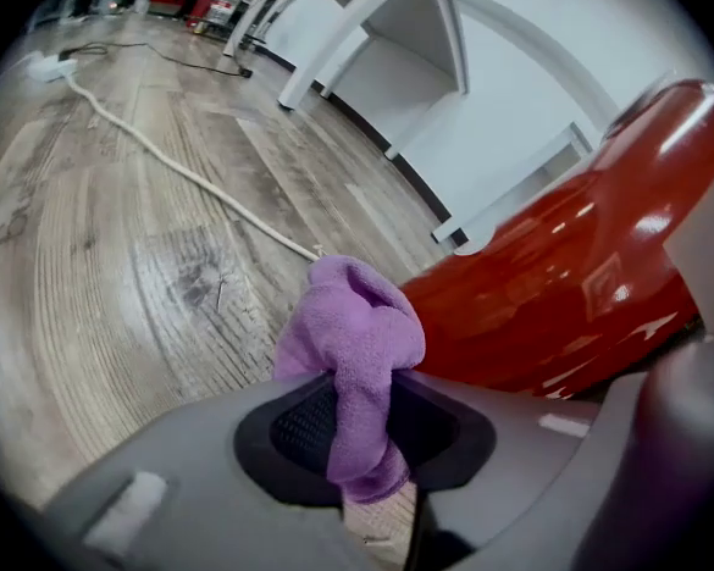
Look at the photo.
Query: How far is the point at (377,427) from the purple cloth seen at (357,350), in centimetres?
Result: approximately 4 centimeters
Query: The point at (310,149) vs the purple cloth seen at (357,350): is the first one nearer the camera?
Result: no
Query: 20 centimeters — is the point at (336,364) closer than that to the camera?
Result: yes
Query: Report the depth value at the point at (377,427). Give it in centimetres.
Result: approximately 8 centimeters
Query: Is the point at (371,134) or the point at (212,171) the nearer one?
Result: the point at (212,171)
Query: Depth to the point at (233,201), please. Give it in centimetres.
Result: approximately 17 centimeters
Query: the depth at the point at (230,212), in centimetres?
Result: approximately 17 centimeters
